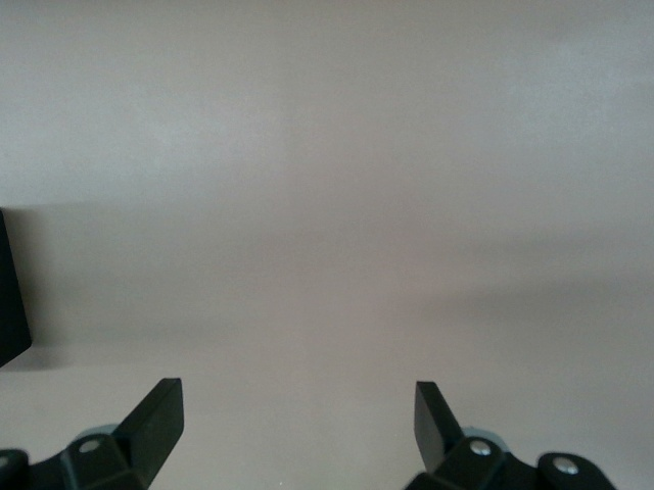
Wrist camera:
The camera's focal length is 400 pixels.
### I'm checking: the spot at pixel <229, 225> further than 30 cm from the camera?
yep

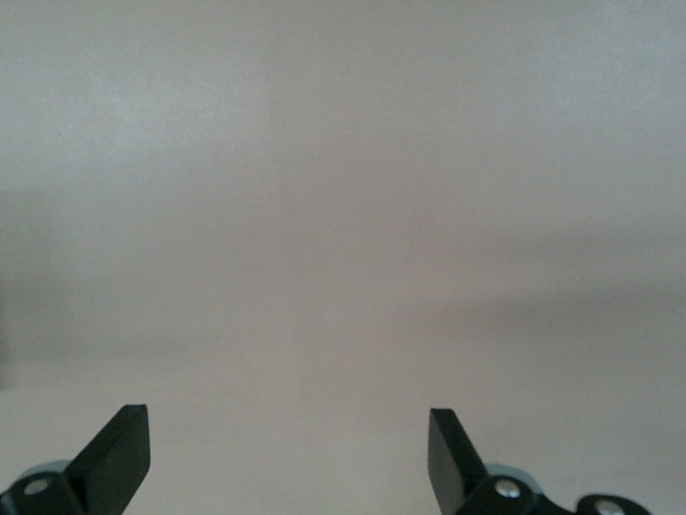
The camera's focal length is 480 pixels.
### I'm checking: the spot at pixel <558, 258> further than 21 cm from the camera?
yep

